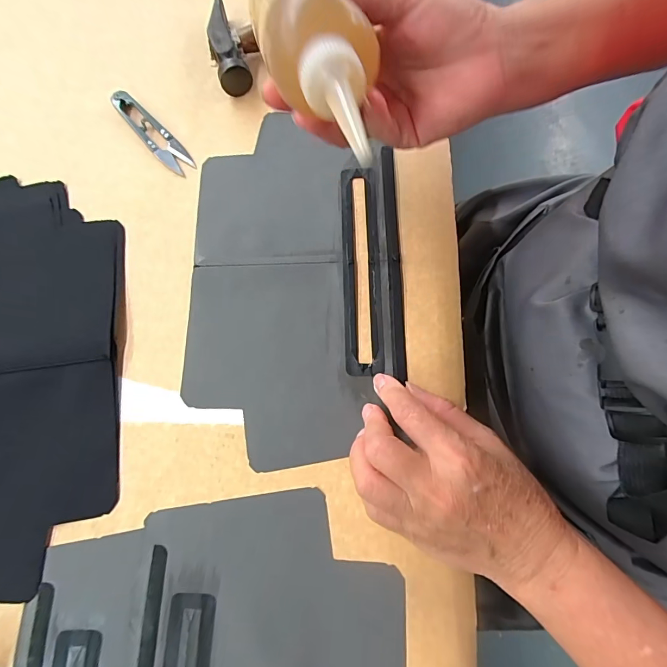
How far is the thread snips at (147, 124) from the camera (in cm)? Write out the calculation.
Edge pixels: (111, 95), (185, 175)
True span ≈ 9.6 cm
Span in the image = √((185 - 111)² + (175 - 95)²) = 109 px
Focal length ≈ 390 px
Depth = focal length · true span / span in the image = 390 · 9.6 / 109 = 34.3 cm
